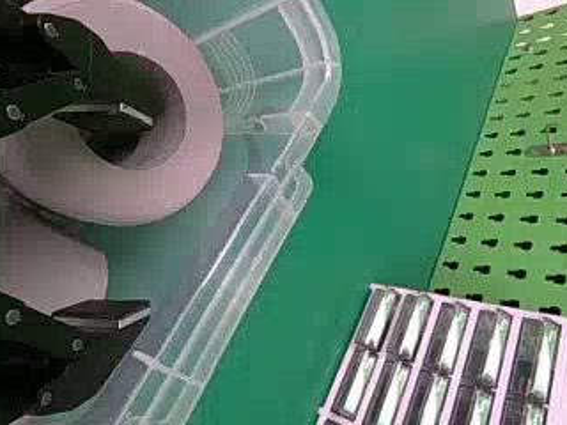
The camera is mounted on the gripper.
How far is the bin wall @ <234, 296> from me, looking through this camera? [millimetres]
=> 173 millimetres
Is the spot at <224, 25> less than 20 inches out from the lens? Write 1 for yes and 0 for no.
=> 1
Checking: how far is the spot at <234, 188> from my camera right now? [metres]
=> 0.198 metres
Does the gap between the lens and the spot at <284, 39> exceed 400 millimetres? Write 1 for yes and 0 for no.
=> 0
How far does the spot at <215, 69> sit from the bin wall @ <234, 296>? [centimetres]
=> 15.8 centimetres
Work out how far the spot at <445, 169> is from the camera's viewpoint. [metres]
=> 0.639 metres
